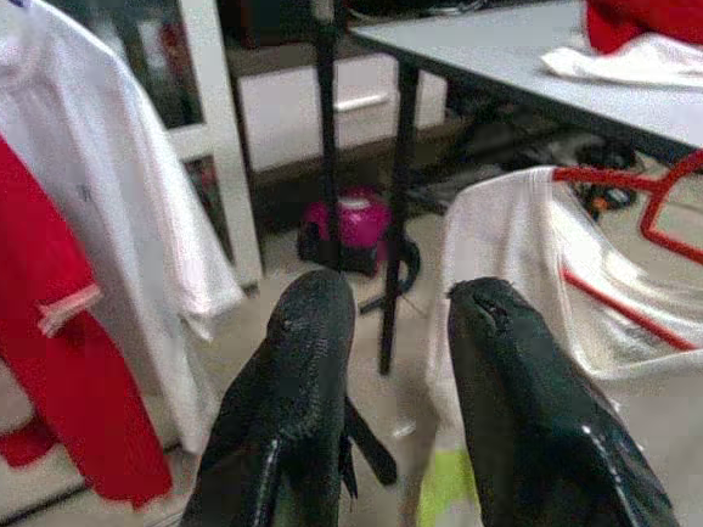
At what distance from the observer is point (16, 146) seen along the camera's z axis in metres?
0.42

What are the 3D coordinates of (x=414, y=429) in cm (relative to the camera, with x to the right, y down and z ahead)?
(12.4, 32.9, 98.4)

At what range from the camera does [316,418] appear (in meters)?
0.07

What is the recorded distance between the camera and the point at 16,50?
39.0 centimetres

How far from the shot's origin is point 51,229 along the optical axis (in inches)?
16.44

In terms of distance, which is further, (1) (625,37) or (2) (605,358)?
(1) (625,37)

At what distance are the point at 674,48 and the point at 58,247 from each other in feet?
1.93

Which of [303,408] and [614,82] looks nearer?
[303,408]

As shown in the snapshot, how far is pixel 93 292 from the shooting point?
0.45m

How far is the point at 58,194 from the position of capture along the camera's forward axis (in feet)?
1.47

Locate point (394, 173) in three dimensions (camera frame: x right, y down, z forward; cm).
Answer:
(7.2, -15.0, 82.8)

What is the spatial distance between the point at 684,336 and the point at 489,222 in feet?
0.53

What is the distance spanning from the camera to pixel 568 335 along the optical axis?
0.36m

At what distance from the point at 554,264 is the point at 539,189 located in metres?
0.06

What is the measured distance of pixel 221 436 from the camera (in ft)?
0.22

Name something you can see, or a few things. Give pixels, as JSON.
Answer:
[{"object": "white garment", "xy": [516, 273]}]

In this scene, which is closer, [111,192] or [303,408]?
[303,408]

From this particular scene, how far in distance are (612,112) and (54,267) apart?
49.3 cm
